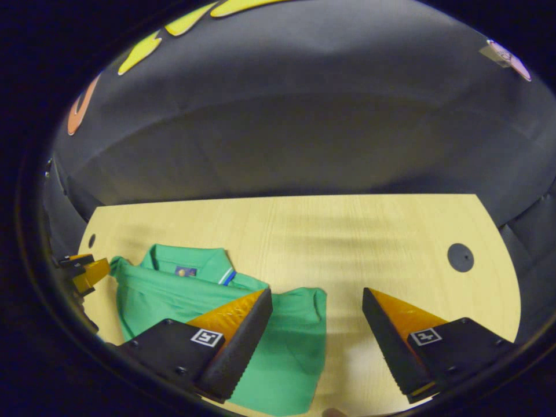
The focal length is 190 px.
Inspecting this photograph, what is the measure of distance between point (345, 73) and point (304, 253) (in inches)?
9.85

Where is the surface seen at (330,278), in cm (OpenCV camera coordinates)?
(5.9, 9.3, 19.6)

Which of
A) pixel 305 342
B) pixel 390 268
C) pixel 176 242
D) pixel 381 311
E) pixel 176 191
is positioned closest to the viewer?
pixel 381 311

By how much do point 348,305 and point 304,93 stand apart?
273 mm

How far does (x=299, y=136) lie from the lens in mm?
222

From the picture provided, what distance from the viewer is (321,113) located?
7.46 inches

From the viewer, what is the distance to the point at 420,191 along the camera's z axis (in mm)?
264

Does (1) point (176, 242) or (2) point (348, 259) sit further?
(1) point (176, 242)

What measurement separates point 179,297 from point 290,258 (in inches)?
6.69

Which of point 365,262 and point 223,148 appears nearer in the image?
point 365,262

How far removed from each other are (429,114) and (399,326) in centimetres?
26.3

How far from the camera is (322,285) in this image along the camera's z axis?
19.2 centimetres

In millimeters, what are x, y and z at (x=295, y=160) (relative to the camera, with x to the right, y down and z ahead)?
(22, -77, 254)

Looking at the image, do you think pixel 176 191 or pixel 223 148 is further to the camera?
pixel 176 191

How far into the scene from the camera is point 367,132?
0.652 ft

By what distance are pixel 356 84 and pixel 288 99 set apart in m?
0.08

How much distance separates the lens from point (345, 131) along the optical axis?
0.20 metres

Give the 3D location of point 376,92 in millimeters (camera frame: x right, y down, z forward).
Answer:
(102, -153, 151)

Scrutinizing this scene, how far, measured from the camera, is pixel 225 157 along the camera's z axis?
0.26m

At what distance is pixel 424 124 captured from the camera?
0.16m

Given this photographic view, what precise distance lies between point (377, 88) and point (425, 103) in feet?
0.22

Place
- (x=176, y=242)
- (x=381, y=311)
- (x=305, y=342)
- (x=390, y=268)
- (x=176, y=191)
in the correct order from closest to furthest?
(x=381, y=311), (x=305, y=342), (x=390, y=268), (x=176, y=242), (x=176, y=191)

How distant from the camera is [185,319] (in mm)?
176
